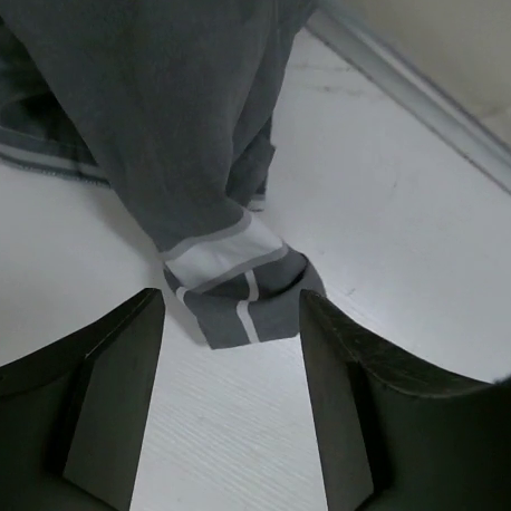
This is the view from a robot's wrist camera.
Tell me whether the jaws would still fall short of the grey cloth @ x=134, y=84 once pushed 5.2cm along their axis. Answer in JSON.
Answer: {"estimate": true}
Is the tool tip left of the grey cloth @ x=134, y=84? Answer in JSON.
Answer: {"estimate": false}
